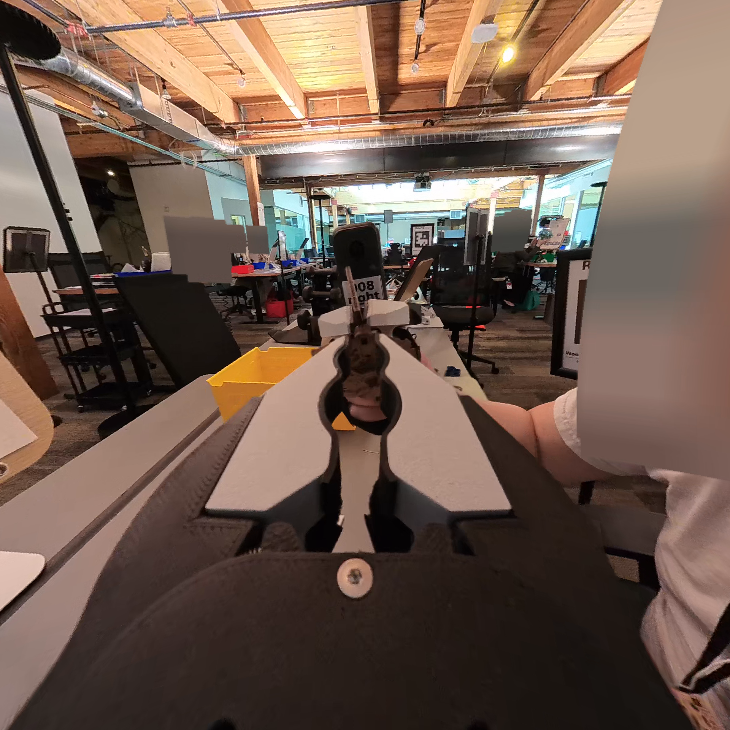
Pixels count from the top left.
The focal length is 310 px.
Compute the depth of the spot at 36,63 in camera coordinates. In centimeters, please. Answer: 293.1 cm
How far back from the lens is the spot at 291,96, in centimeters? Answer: 452.5 cm
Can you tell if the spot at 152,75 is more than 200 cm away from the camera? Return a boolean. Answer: True
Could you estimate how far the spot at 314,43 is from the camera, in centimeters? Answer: 390.9 cm
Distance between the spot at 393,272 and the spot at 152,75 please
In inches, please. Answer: 167.3 in
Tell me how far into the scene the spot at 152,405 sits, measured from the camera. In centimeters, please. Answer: 213.8 cm
